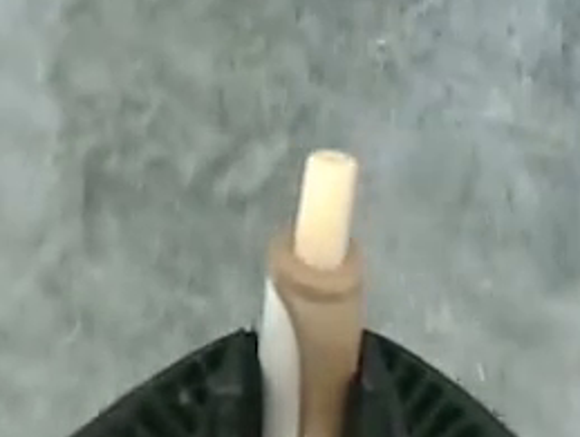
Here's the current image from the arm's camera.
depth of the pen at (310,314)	12.3 cm
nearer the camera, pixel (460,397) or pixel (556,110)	Pixel (460,397)
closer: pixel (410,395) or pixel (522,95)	Pixel (410,395)
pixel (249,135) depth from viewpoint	22.1 cm
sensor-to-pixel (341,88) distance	21.6 cm
